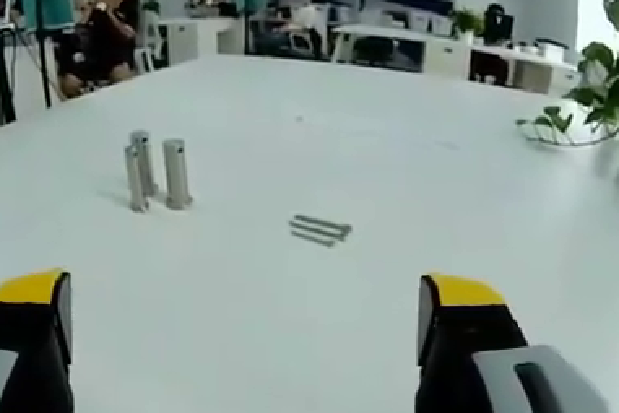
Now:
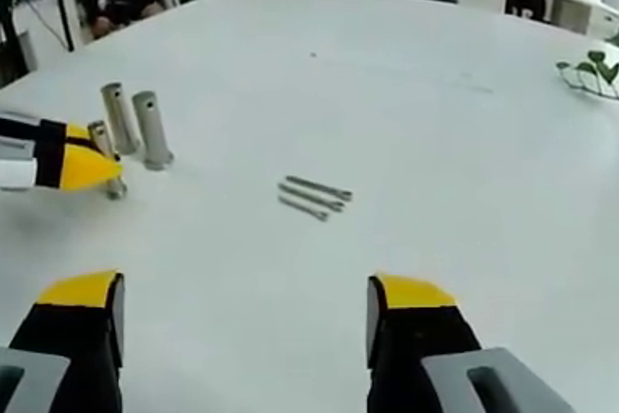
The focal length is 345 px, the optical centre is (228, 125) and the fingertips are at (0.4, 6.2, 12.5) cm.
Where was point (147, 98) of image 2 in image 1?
[177, 144]
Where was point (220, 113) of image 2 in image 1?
[225, 164]
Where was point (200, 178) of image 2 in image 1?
[218, 214]
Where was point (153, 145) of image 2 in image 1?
[176, 187]
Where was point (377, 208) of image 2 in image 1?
[372, 239]
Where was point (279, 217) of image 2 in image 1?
[290, 248]
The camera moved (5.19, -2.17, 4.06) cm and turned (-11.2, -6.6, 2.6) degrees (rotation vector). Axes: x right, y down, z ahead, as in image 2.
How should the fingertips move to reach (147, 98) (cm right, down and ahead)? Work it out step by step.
Match in image 1: (177, 144)
Lens distortion: small
With the camera's turn undone = (177, 144) rotated by (11.2, 6.6, -2.6) degrees = (216, 78)
Parallax in x = 216 − 147 = 69 px
Pixels from centre = 216 − 228 = -12 px
Depth = (focal length × move right − pixels from centre × move ahead) / parallax = (345 × 5.19 − (-12) × 4.06) / 69 = (1790.55 − (-48.72)) / 69 = 1839.27 / 69 = 26.7 cm
Right of the camera ≈ -6.4 cm
Down from the camera ≈ -2.2 cm
From the fingertips = (right, down, depth) − fingertips = (-6.4, -2.2, 26.7) − (0.4, 6.2, 12.5) = (-6.8, -8.4, 14.2) cm
Is that point where the fingertips would close? no
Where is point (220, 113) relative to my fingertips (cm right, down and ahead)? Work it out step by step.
Match in image 1: (225, 164)
Lens distortion: small
With the camera's turn undone = (225, 164) rotated by (11.2, 6.6, -2.6) degrees = (265, 95)
Parallax in x = 265 − 220 = 45 px
Pixels from centre = 265 − 228 = 37 px
Depth = (focal length × move right − pixels from centre × move ahead) / parallax = (345 × 5.19 − 37 × 4.06) / 45 = (1790.55 − 150.22) / 45 = 1640.33 / 45 = 36.5 cm
Right of the camera = (x − centre x) × depth / focal length = (220 − 228) × 36.5 / 345 = -0.8 cm
Down from the camera = (y − centre y) × depth / focal length = (113 − 125) × 36.5 / 345 = -1.3 cm
From the fingertips = (right, down, depth) − fingertips = (-0.8, -1.3, 36.5) − (0.4, 6.2, 12.5) = (-1.2, -7.5, 24.0) cm
Is that point where the fingertips would close? no
